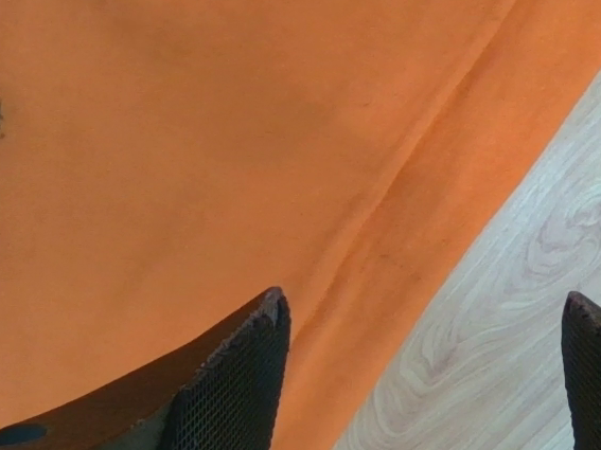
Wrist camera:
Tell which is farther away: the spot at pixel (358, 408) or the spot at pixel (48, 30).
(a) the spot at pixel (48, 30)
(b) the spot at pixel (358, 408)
(b) the spot at pixel (358, 408)
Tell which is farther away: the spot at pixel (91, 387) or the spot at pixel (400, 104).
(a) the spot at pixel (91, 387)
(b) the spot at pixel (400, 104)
(a) the spot at pixel (91, 387)
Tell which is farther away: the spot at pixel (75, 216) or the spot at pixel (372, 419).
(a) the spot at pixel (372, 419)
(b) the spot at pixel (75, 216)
(a) the spot at pixel (372, 419)
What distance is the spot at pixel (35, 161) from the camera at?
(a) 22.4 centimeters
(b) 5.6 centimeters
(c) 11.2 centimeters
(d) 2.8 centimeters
(a) 22.4 centimeters
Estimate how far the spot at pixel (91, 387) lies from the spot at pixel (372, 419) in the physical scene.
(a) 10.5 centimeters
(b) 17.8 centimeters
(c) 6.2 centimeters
(a) 10.5 centimeters
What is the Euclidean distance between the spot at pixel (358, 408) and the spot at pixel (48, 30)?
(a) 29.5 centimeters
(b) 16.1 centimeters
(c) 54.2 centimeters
(b) 16.1 centimeters
